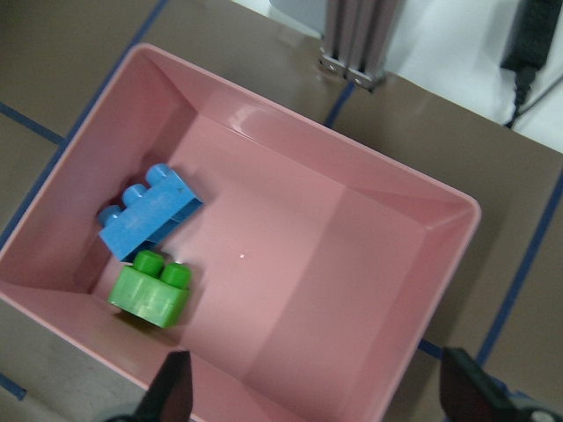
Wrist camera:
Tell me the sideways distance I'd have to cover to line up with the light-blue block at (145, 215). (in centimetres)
14.7 centimeters to the left
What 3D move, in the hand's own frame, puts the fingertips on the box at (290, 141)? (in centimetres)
0.6 centimeters to the left, then 10.3 centimeters up, then 23.5 centimeters forward
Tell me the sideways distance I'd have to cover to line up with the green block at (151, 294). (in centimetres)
13.8 centimeters to the left
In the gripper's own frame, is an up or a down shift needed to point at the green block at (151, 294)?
down
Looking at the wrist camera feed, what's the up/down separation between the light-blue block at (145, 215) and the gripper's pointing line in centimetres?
3.2 centimeters up
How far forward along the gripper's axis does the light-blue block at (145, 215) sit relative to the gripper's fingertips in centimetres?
24.1 centimeters
